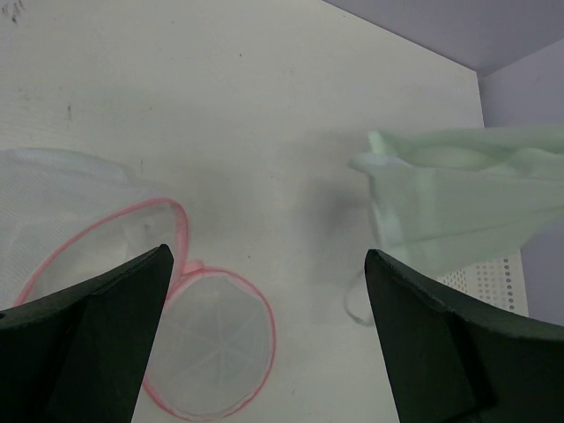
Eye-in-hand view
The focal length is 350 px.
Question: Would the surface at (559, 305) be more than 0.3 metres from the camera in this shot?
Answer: yes

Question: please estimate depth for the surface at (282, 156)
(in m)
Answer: 0.477 metres

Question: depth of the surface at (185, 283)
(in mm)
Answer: 379 millimetres

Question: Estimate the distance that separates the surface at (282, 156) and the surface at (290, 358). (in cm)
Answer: 26.6 centimetres

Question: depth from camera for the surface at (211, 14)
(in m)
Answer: 0.452 metres

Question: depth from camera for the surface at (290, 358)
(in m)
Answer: 0.438 metres

